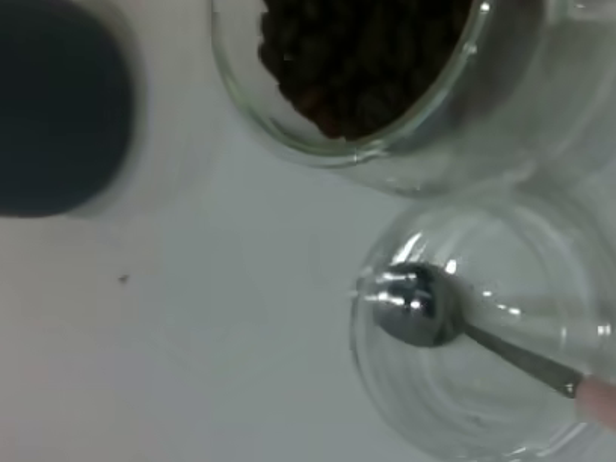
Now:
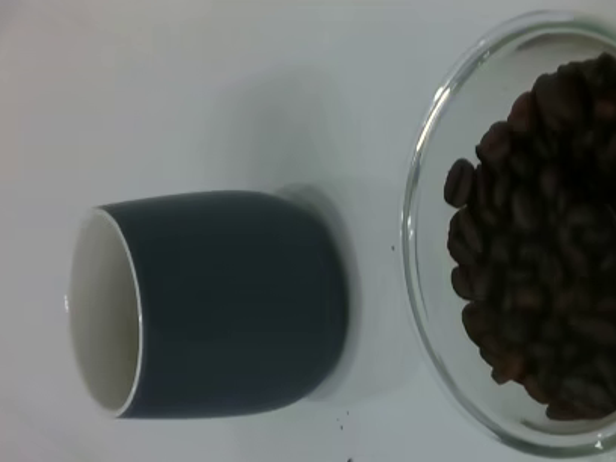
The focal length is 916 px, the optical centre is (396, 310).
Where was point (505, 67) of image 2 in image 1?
out of view
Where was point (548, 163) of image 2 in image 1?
out of view
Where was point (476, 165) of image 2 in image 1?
out of view
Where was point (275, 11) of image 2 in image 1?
out of view
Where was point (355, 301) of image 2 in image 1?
[141, 111]
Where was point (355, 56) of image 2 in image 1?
out of view
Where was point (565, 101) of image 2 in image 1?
out of view
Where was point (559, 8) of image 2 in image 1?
out of view
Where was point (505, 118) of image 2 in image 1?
out of view
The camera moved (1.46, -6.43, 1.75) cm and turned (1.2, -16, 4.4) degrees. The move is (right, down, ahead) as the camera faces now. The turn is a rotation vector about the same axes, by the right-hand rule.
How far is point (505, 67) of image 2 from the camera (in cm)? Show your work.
Match in image 1: out of view, so can't triangulate
Estimated depth ≈ 20.1 cm
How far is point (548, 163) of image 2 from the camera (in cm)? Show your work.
Match in image 1: out of view, so can't triangulate
Estimated depth ≈ 19.9 cm
